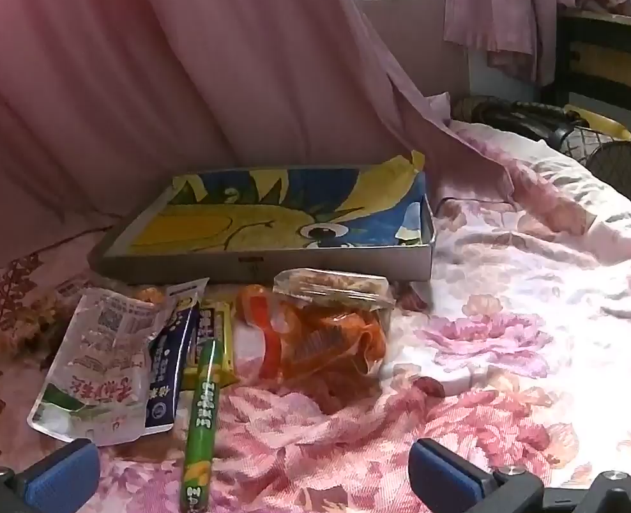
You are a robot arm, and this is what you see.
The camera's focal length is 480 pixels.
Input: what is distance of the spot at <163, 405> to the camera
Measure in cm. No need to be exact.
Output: About 31 centimeters.
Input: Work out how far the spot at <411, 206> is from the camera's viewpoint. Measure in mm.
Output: Estimated at 541 millimeters.
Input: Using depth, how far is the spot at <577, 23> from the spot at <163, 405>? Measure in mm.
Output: Best guess: 988 millimeters.
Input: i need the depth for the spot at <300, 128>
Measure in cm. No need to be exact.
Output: Roughly 68 centimeters from the viewpoint.
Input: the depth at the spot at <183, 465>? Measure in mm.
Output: 267 millimeters.
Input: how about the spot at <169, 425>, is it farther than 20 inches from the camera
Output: no
